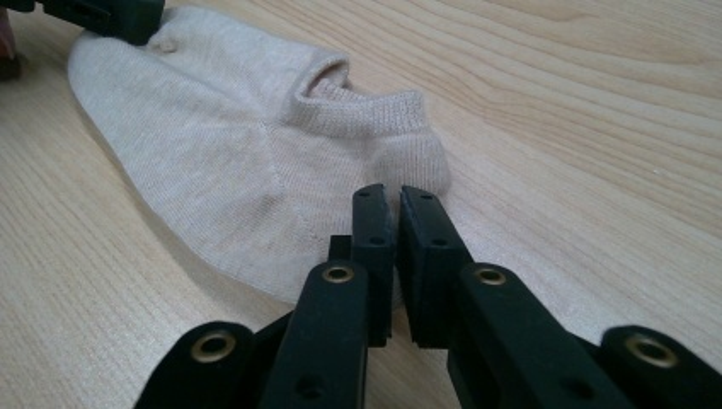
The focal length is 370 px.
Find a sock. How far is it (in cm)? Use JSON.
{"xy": [247, 138], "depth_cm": 12.3}
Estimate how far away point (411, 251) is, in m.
0.08
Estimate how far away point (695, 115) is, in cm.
13.3
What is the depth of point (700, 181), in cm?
11.9
